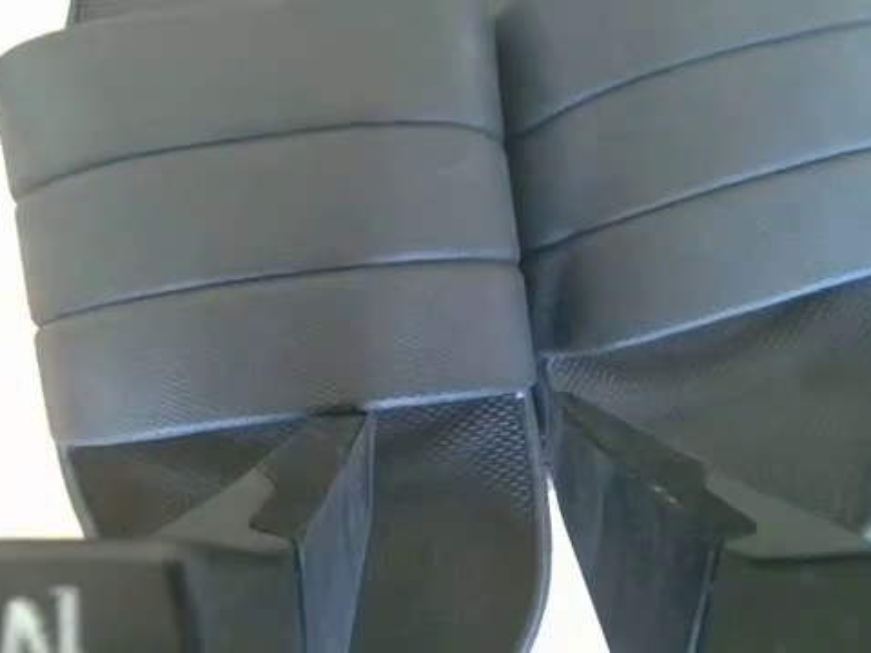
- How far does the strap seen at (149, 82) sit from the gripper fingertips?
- Roughly 7.9 cm
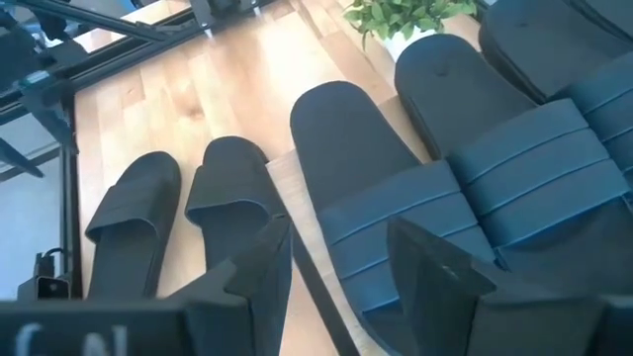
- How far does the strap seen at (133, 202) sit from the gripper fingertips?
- Roughly 39.4 cm
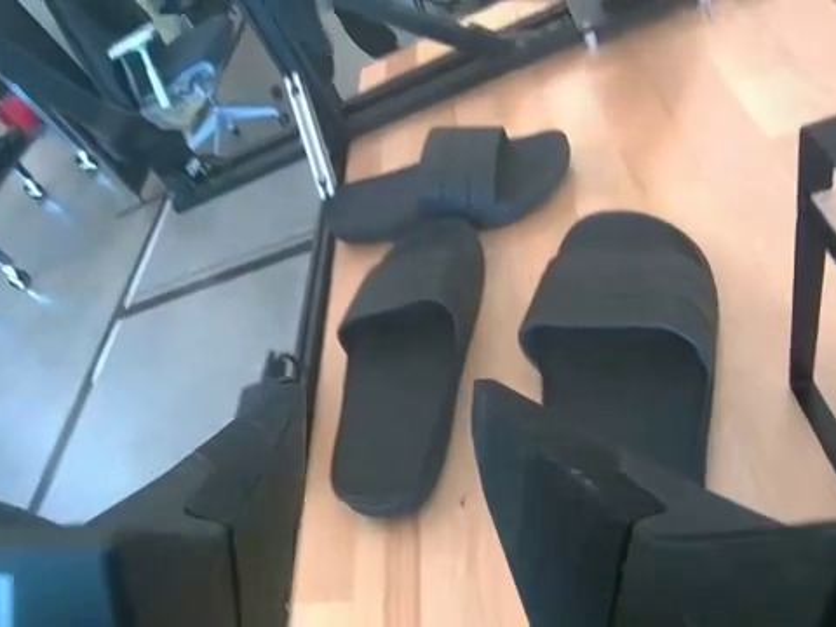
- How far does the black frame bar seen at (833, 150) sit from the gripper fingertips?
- Roughly 18.8 cm
